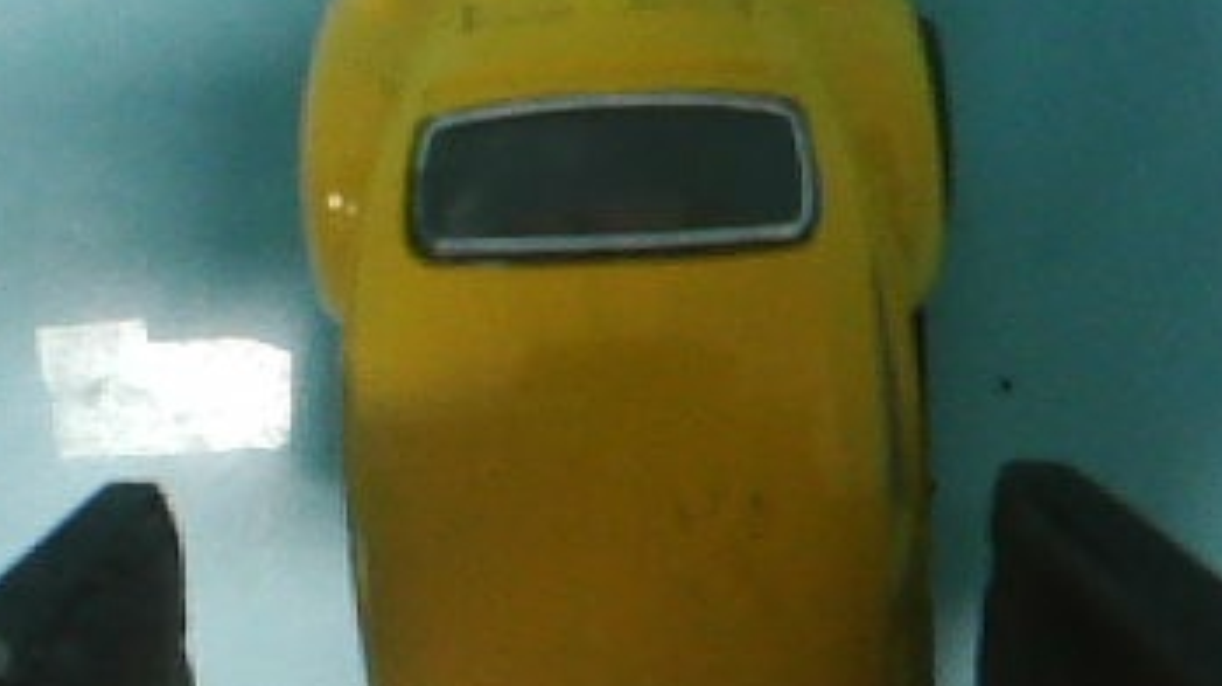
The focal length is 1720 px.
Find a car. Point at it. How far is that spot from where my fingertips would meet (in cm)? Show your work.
Where the fingertips would meet: at (563, 682), depth ≈ 11.6 cm
Car: at (625, 106), depth ≈ 10.6 cm
Forward = object depth - fingertip depth = 10.6 - 11.6 = -1.0 cm
Right of the fingertips ≈ 0.4 cm
Down from the fingertips ≈ -3.8 cm
Distance = sqrt(forward^2 + right^2 + down^2) = sqrt((-1.0)^2 + 0.4^2 + (-3.8)^2) = 3.9 cm
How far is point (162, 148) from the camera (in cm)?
14.3
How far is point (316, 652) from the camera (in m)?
0.151
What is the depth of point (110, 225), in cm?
14.5
